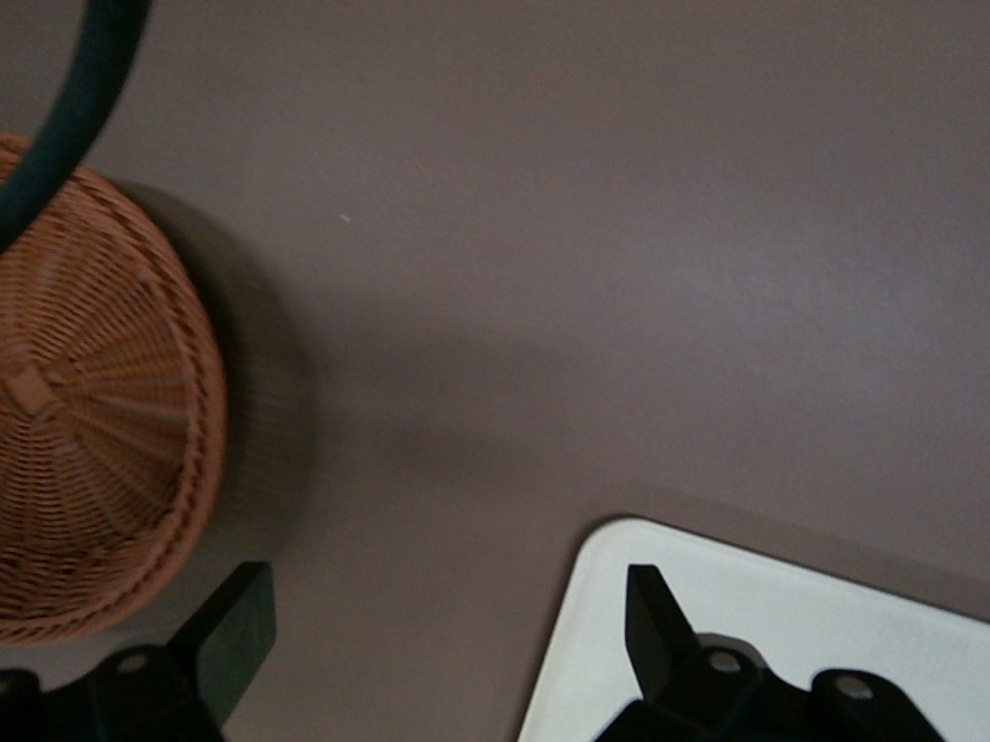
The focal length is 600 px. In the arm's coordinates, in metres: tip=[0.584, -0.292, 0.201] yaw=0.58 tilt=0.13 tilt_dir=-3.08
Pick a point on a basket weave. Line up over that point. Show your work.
Basket weave: at (112, 371)
Going straight down, the gripper lands at: (514, 432)
Offset right in the image ≈ -0.244 m
Offset up in the image ≈ 0.039 m
Image right, in the arm's axes = (cos(yaw), sin(yaw)) = (cos(0.58), sin(0.58)) = (0.836, 0.548)
Image up, in the arm's axes = (-sin(yaw), cos(yaw)) = (-0.548, 0.836)
Move = offset right × image right + offset up × image up = -0.244 × (0.836, 0.548) + 0.039 × (-0.548, 0.836) = (-0.225, -0.101) m
New position = tip + move = (0.584, -0.292) + (-0.225, -0.101) = (0.359, -0.393) m
Distance to move = √((-0.225)² + (-0.101)²) = 0.247 m
Lined up to begin with (within 0.02 m)? 0.247 ≥ 0.02, so no
